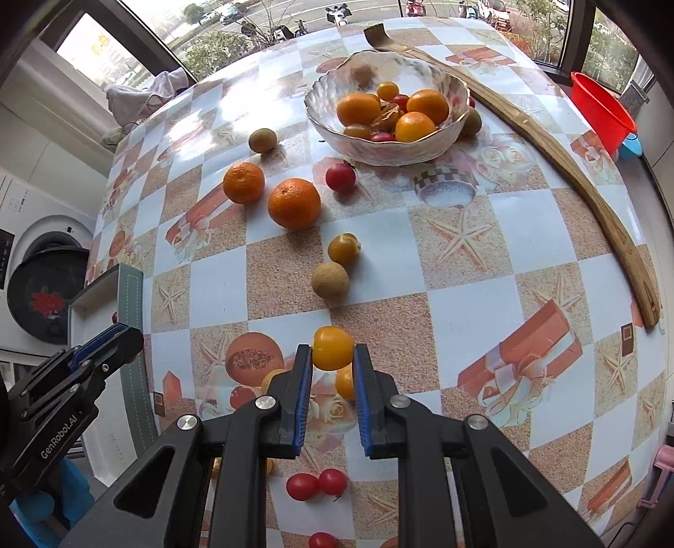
Query: How far away does the yellow tomato sit from the point where this was shot?
1. 4.5 cm
2. 7.2 cm
3. 11.4 cm
Result: 3. 11.4 cm
Query: width of the small yellow fruit?
1. 8.9 cm
2. 2.0 cm
3. 0.9 cm
4. 4.2 cm
Result: 2. 2.0 cm
Query: how far is it the longan @ (331, 280) to the yellow tomato @ (333, 348)
1. 8.6 cm
2. 5.2 cm
Result: 2. 5.2 cm
Query: What's the depth of the longan in this frame?
1. 15.6 cm
2. 31.5 cm
Result: 1. 15.6 cm
